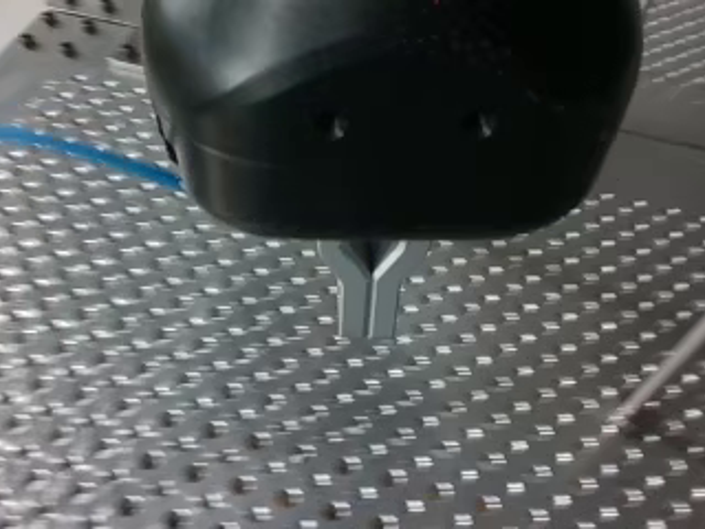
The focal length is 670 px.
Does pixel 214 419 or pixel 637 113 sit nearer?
pixel 214 419

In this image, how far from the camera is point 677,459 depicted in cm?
30.7

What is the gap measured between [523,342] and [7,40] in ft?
1.357

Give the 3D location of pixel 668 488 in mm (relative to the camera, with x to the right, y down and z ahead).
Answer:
(136, 97, 297)

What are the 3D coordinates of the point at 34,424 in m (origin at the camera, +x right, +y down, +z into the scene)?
(-0.135, 0.068, 0.276)

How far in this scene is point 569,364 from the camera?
33.2 centimetres

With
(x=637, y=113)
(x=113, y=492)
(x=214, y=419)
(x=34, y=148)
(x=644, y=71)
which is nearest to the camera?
(x=113, y=492)

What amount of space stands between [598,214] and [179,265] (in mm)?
243

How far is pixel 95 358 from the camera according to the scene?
0.301m

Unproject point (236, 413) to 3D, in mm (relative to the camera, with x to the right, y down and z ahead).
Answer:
(-51, 66, 292)

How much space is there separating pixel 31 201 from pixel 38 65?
0.419 feet

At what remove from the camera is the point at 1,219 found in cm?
34.6

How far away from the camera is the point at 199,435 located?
0.928ft

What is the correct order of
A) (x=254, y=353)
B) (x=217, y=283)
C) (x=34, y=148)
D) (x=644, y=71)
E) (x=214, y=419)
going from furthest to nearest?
(x=644, y=71)
(x=34, y=148)
(x=217, y=283)
(x=254, y=353)
(x=214, y=419)

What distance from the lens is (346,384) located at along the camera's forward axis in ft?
1.010

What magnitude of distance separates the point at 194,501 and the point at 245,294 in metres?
0.107

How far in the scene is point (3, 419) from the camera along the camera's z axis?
10.85 inches

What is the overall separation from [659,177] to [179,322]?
0.310m

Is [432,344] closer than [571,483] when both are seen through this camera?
No

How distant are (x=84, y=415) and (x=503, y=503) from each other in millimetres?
181

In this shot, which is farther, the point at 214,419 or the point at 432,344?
the point at 432,344

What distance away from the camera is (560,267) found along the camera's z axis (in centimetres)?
37.3

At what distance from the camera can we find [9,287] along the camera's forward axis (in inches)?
12.55
